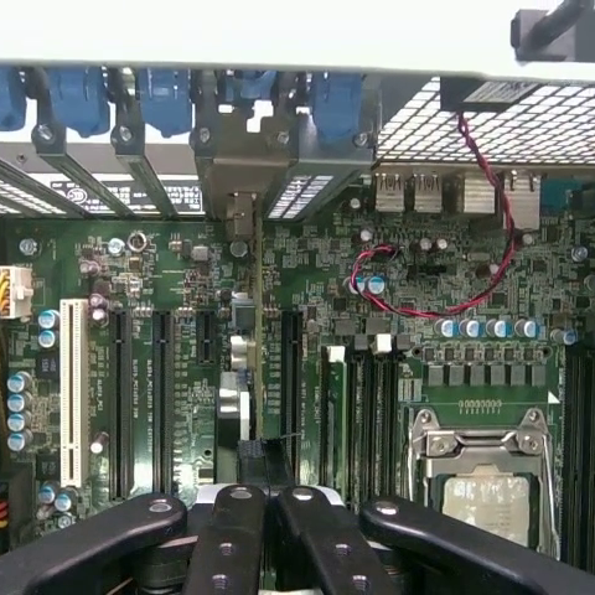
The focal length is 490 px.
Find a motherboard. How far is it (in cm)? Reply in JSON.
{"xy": [163, 322], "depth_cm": 23.1}
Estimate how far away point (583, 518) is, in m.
0.244
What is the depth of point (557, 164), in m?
0.204
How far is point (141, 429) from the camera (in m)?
0.234
